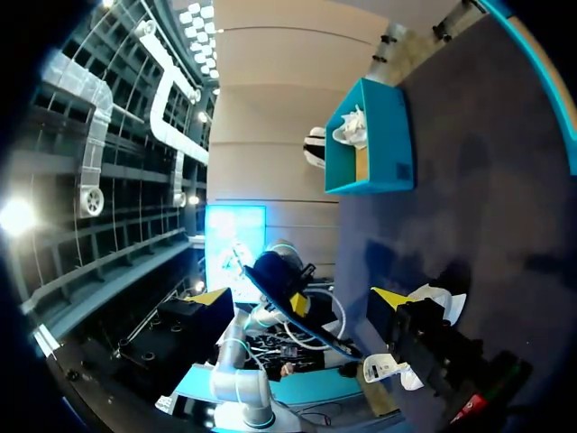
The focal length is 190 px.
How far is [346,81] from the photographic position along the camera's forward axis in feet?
5.898

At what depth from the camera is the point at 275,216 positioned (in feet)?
6.926

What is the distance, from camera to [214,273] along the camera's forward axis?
71.21 inches

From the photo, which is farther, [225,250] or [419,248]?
[225,250]

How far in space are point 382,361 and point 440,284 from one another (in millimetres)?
206

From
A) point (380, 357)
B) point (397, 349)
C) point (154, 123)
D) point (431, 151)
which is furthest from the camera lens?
point (154, 123)

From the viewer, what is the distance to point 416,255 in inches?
16.09

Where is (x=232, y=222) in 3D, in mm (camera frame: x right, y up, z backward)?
(-709, -6, -1856)

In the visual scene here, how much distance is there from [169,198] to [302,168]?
14.899 feet

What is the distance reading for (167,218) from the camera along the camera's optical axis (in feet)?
15.660

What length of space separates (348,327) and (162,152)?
5.722 m

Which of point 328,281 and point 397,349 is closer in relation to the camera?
point 397,349

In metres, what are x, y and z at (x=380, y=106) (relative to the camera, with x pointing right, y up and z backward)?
(0.203, 0.294, -0.391)

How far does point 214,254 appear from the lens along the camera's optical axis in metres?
1.812

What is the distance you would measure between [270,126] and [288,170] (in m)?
0.560

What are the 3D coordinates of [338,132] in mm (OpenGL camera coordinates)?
(141, 339, -654)

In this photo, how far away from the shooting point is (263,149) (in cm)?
197.0

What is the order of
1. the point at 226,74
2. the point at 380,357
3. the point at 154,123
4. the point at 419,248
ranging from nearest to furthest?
the point at 380,357
the point at 419,248
the point at 226,74
the point at 154,123

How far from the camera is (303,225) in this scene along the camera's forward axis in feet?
7.149

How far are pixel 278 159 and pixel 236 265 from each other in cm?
123.1

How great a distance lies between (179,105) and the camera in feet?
12.322

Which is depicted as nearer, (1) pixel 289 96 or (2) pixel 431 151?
(2) pixel 431 151

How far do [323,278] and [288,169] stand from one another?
4.568 ft
